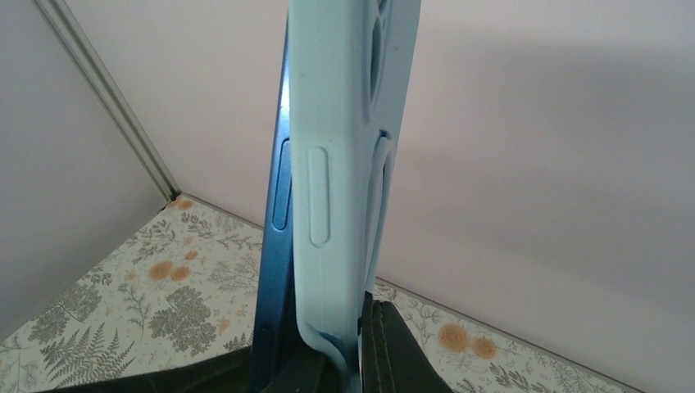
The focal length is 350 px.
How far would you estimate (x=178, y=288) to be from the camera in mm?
582

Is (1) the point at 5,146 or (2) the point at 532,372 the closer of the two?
(2) the point at 532,372

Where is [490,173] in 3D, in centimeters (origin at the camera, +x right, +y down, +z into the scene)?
(13.3, -2.4, 32.9)

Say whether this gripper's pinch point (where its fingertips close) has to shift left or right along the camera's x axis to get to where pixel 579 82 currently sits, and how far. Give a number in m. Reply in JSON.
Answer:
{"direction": "right", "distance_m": 0.158}

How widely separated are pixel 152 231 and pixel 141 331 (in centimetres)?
21.5

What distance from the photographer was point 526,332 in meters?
0.458

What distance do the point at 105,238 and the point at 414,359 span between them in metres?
0.808

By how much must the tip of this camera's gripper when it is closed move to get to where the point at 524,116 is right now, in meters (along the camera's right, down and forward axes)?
(0.138, -0.100, 0.182)

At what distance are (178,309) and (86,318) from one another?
153 millimetres

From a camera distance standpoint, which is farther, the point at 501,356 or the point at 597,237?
the point at 501,356

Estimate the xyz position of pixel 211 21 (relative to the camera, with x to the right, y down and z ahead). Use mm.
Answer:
(-155, -201, 393)

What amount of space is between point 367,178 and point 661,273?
362 mm

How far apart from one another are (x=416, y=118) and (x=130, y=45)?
44.5cm

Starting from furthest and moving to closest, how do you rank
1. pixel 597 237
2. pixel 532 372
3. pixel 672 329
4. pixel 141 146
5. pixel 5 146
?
pixel 141 146 > pixel 5 146 > pixel 532 372 > pixel 672 329 > pixel 597 237

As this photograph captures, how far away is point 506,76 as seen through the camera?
10.43 inches

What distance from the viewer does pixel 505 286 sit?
42.2 cm

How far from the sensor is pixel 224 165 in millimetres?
593

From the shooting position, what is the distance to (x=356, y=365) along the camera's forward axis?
7.0cm

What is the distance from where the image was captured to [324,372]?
6.5 cm

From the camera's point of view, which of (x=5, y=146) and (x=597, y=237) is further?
(x=5, y=146)

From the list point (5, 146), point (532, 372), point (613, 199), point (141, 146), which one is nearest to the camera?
point (613, 199)

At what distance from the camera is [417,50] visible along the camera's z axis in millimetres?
289

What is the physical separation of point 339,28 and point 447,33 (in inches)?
9.74

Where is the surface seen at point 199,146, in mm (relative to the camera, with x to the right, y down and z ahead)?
(-255, -90, 599)

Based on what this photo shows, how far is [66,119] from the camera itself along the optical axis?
0.579 m

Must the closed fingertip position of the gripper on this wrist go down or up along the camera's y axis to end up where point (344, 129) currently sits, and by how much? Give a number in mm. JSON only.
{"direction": "up", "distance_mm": 46}

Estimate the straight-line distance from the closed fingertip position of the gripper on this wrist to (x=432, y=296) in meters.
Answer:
0.456
